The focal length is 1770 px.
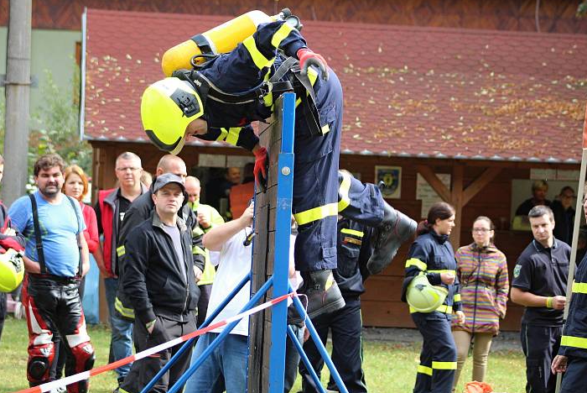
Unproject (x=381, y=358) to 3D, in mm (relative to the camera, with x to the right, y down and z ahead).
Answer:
(1098, 2033, 22160)

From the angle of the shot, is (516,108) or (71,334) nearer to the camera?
(71,334)

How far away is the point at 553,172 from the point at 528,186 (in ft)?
2.44

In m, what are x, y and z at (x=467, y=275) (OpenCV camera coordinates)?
(1.70, 0.77, 17.32)

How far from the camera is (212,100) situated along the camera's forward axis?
26.9 ft

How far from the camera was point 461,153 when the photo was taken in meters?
25.3

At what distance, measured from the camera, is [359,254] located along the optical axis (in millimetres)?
14739

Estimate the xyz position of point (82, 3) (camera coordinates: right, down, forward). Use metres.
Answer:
(-5.19, -4.74, 43.46)

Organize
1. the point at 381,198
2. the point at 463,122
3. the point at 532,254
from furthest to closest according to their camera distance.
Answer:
the point at 463,122 → the point at 532,254 → the point at 381,198

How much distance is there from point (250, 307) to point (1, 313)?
5271 millimetres

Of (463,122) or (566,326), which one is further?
(463,122)

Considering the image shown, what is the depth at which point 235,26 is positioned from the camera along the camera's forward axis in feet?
28.4

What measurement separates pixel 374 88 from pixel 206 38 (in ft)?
63.4

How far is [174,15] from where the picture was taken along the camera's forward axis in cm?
2963

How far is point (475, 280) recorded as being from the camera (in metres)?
17.2

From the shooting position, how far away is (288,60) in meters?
7.75

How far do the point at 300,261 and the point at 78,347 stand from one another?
4.97 m

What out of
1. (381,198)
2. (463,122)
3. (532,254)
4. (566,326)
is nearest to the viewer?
(381,198)

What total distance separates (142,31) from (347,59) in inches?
132

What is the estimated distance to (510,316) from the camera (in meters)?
28.4

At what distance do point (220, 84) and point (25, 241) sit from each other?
18.2ft

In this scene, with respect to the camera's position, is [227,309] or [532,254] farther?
[532,254]

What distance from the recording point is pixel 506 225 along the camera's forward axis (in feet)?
94.2
